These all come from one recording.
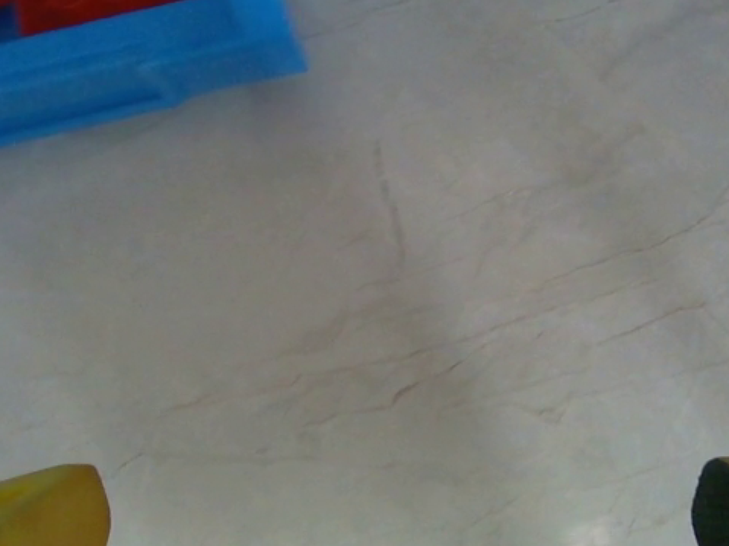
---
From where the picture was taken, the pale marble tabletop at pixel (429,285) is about 21 centimeters away.
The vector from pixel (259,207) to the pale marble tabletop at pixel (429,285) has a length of 7 centimeters.
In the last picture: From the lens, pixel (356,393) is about 21 centimeters away.
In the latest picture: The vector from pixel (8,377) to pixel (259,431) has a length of 9 centimeters.
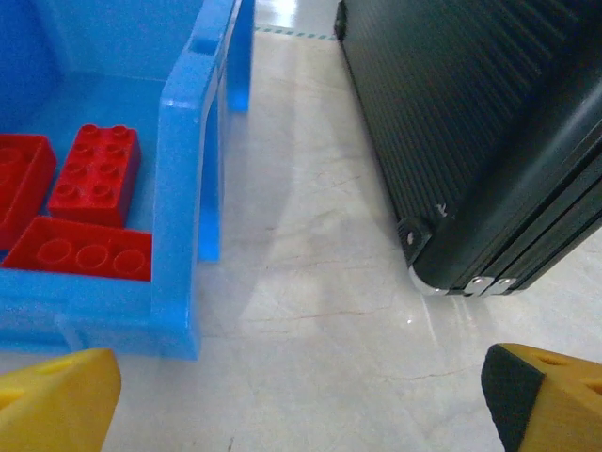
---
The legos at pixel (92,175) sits 19 centimeters from the camera.
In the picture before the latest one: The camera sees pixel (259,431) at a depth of 21 centimeters.
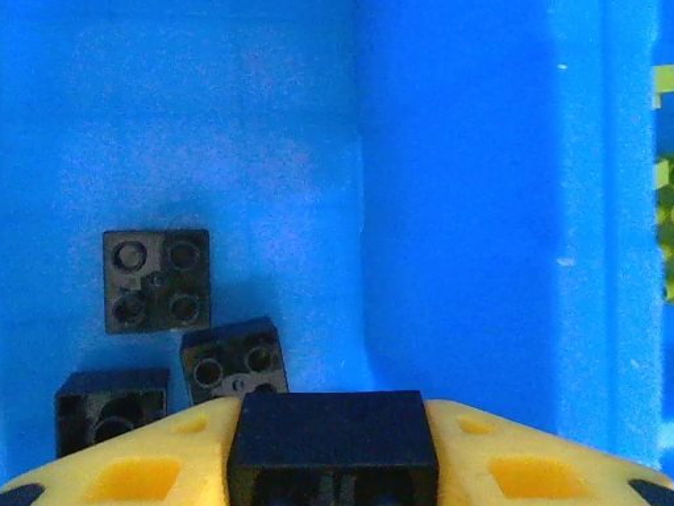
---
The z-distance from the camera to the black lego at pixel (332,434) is 8 centimeters.
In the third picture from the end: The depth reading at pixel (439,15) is 21 centimeters.
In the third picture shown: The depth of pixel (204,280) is 17 centimeters.
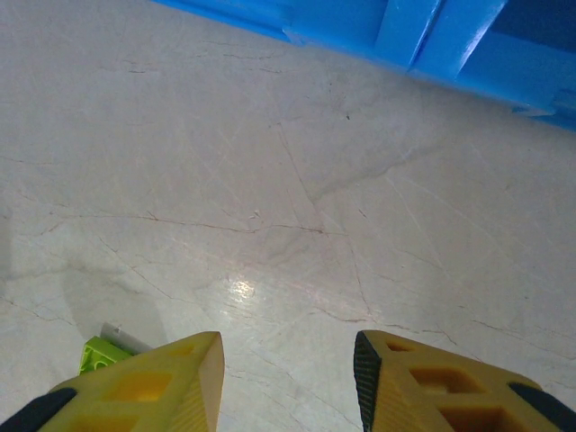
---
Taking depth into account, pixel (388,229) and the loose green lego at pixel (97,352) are 20 centimeters apart.
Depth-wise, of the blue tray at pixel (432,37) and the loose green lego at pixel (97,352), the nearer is the blue tray.
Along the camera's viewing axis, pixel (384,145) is 16 centimeters out.
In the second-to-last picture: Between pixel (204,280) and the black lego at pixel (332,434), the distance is 10 centimeters.
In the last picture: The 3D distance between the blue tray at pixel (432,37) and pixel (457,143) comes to 7 centimeters.
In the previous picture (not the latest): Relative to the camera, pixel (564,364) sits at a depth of 9 centimeters.
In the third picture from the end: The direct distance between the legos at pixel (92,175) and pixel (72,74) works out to 13 centimeters.
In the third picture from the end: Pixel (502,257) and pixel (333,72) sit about 25 centimeters from each other.
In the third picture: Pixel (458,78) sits 12 centimeters from the camera.
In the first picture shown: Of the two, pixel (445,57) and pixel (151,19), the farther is pixel (445,57).
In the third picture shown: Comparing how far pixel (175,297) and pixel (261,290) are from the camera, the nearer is pixel (175,297).
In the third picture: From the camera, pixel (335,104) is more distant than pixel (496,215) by 8 centimeters.
